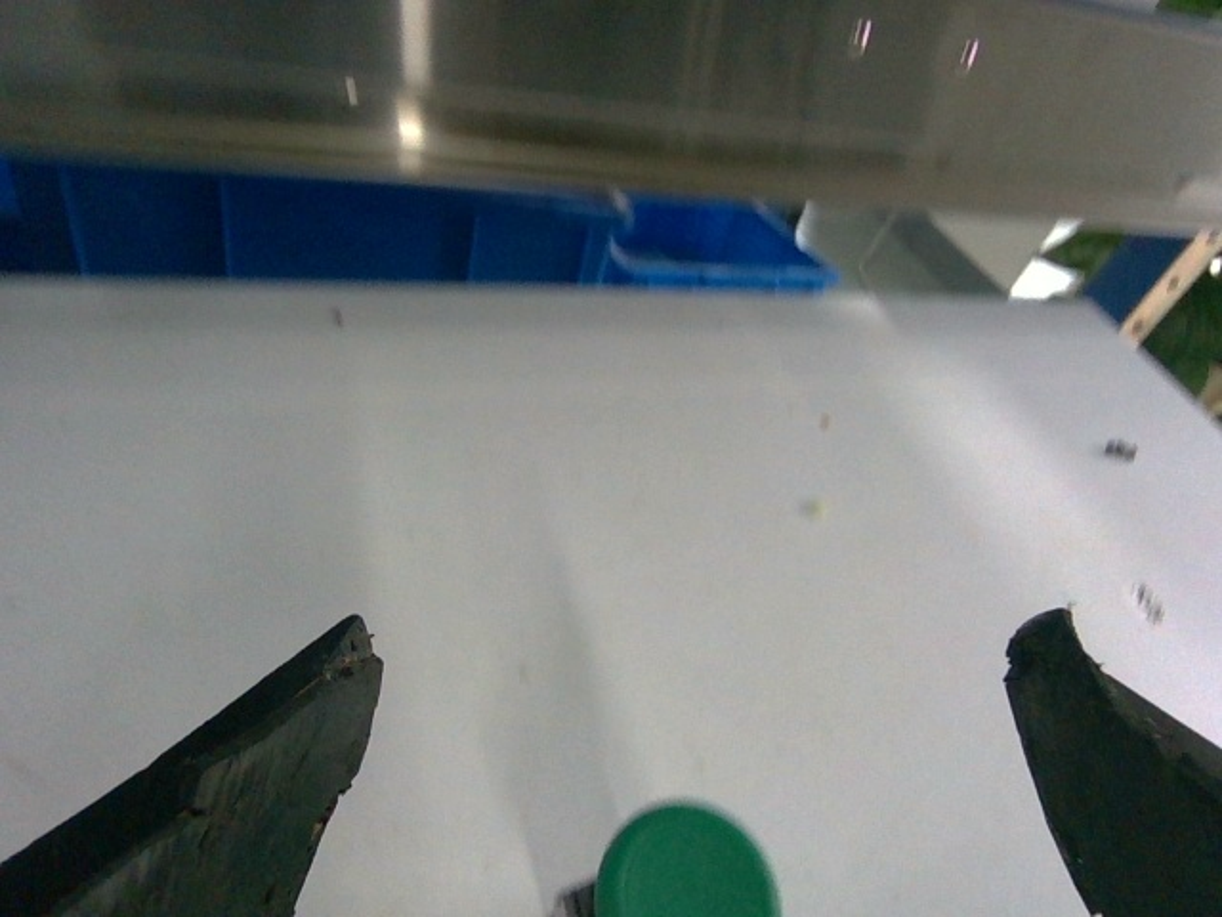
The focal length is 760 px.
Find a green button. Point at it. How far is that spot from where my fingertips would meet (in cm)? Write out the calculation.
Where the fingertips would meet: pixel (689, 640), depth ≈ 10.1 cm
Green button: pixel (688, 870), depth ≈ 16.3 cm
Ahead = object depth − fingertip depth = 16.3 − 10.1 = 6.2 cm
Right of the fingertips ≈ 0.6 cm
Down from the fingertips ≈ 6.4 cm
Distance = √(ahead² + right² + down²) = √(6.2² + 0.6² + 6.4²) = 8.9 cm
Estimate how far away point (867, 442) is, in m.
0.41
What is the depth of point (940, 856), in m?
0.25
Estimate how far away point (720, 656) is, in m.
0.29
